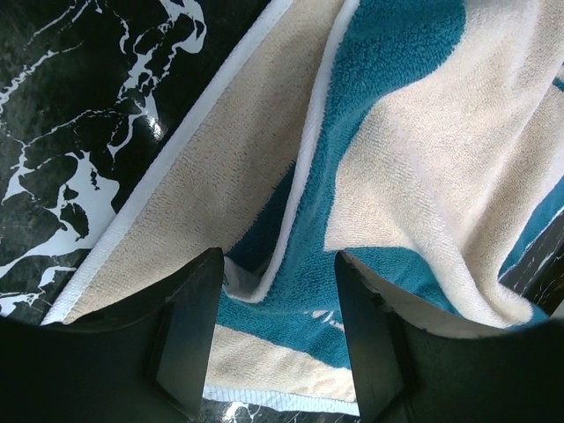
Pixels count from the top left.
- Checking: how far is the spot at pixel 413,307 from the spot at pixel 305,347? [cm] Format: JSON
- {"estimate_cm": 15.7}
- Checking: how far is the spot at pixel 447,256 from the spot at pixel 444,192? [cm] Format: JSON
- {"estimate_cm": 4.0}
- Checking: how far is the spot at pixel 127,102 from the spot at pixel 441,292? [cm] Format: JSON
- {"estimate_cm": 23.4}
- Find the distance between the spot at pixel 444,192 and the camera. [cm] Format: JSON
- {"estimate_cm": 21.8}
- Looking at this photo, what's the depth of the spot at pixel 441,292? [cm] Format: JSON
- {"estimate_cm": 24.9}
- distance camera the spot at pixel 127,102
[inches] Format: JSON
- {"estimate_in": 4.6}
